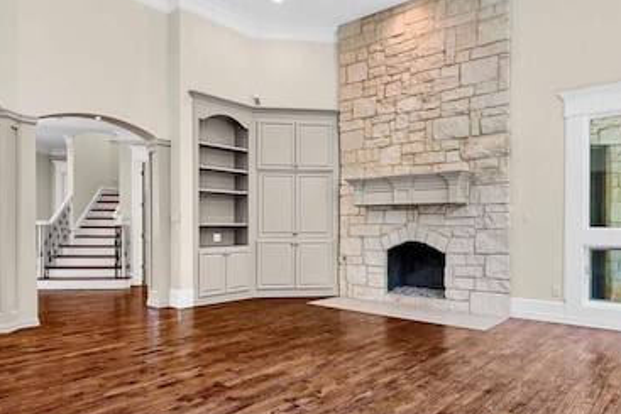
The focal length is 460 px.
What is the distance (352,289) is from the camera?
6443 mm

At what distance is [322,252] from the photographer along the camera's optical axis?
6680 mm

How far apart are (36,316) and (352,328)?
324 centimetres

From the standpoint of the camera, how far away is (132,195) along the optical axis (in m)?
8.95

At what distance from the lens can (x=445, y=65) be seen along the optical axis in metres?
5.58

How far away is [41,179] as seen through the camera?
1214 cm

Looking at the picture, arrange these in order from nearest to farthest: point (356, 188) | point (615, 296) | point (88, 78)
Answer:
1. point (615, 296)
2. point (88, 78)
3. point (356, 188)

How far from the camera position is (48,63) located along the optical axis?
498 centimetres

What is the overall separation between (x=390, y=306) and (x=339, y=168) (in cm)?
219

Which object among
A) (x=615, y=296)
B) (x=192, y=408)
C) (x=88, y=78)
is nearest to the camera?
(x=192, y=408)

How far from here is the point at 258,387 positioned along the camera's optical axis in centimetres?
294

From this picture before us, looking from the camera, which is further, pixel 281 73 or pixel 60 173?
pixel 60 173

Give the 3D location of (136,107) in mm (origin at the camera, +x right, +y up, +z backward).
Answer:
(-2039, 1176, -5692)

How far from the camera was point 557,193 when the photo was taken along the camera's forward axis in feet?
15.4

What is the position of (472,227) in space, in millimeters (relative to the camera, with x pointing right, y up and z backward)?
(1938, -244, -5261)

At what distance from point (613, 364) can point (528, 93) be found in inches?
118

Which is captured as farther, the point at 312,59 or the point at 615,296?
the point at 312,59

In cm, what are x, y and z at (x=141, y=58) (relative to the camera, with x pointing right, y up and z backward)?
(-199, 177, -576)

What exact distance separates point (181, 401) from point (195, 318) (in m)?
2.50

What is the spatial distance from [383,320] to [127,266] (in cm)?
557

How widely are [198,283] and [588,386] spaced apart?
15.0 ft

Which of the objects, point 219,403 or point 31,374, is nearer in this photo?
point 219,403

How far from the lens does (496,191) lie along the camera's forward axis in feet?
16.7
